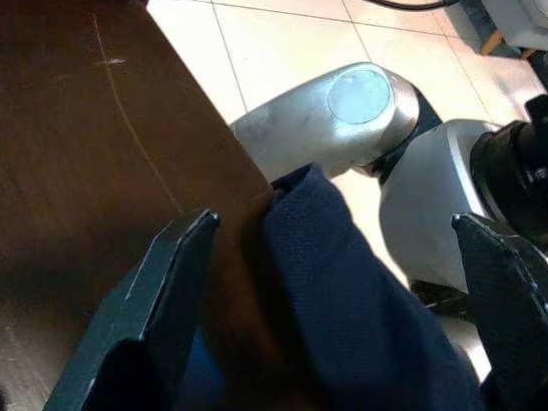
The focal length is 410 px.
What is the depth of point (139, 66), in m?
0.177
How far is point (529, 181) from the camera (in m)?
0.216
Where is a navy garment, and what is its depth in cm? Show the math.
Position in the image: (382, 355)
Opposite edges: (304, 342), (398, 283)
Span in the image = √((398 − 304)² + (342 − 283)²) = 111 px
True span ≈ 4.0 cm
Distance from the camera = focal length × true span / span in the image = 410 × 4.0 / 111 = 14.8 cm
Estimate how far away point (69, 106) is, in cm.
15.1
